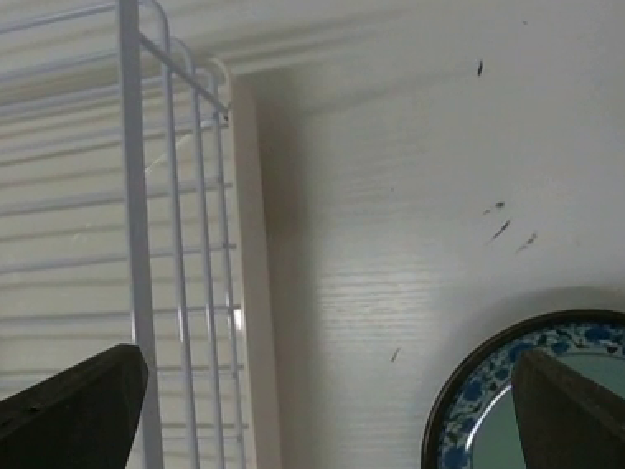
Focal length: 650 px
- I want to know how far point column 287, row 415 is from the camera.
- It's about 33.7 cm away.
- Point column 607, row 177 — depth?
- I'd say 28.9 cm.
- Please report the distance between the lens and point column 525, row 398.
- Roughly 13.4 cm from the viewpoint.
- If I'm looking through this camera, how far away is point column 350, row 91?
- Depth: 33.5 cm.
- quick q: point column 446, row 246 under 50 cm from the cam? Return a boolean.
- true
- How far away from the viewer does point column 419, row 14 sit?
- Approximately 32.4 cm.
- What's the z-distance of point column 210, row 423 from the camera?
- That's 33.1 cm.
